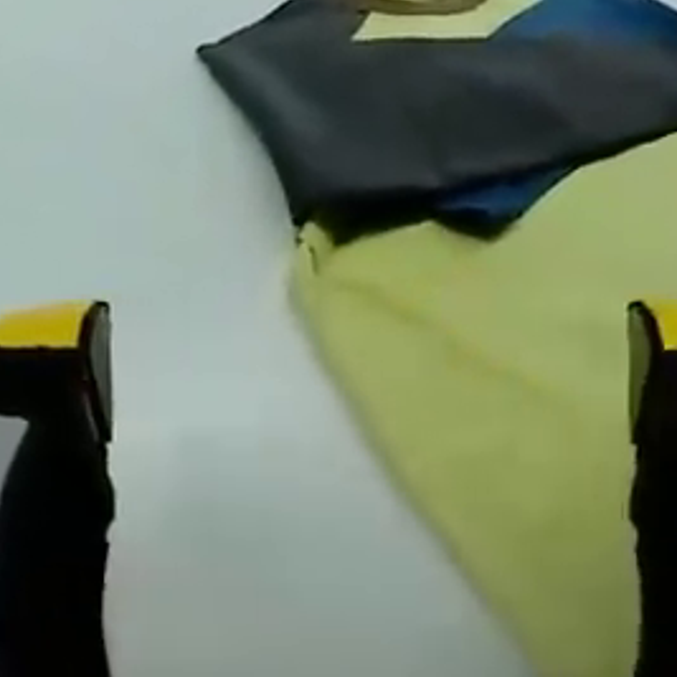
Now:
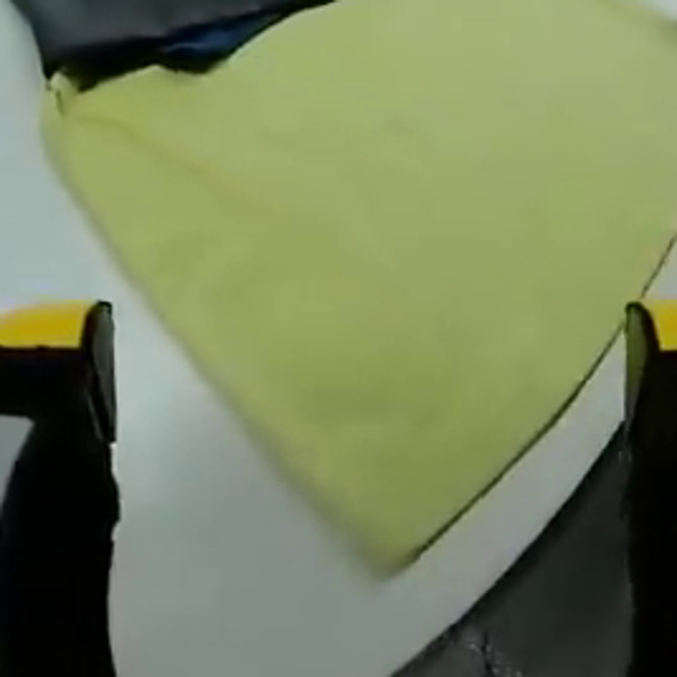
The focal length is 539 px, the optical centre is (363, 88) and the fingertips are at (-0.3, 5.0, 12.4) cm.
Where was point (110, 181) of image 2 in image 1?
[388, 385]
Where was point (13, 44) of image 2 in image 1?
[235, 157]
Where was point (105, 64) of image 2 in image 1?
[368, 214]
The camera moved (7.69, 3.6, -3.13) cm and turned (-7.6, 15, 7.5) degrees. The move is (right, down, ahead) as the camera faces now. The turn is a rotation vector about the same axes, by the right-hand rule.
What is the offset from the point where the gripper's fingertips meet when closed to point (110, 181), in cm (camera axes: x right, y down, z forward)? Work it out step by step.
Same point in image 1: (388, 385)
Lens distortion: too large to triangulate
Estimated depth ~ 19.3 cm
Right of the camera ~ -10.0 cm
Down from the camera ~ 3.7 cm
From the fingertips = (right, down, depth) - fingertips = (-10.0, 3.7, 19.3) - (-0.3, 5.0, 12.4) = (-9.7, -1.3, 6.9) cm
Would the fingertips close on that exact spot? no
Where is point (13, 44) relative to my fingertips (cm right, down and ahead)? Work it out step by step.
Same point in image 1: (235, 157)
Lens distortion: too large to triangulate
Estimated depth ~ 25.0 cm
Right of the camera ~ -19.3 cm
Down from the camera ~ -2.4 cm
From the fingertips = (right, down, depth) - fingertips = (-19.3, -2.4, 25.0) - (-0.3, 5.0, 12.4) = (-19.0, -7.4, 12.6) cm
Would the fingertips close on that exact spot? no
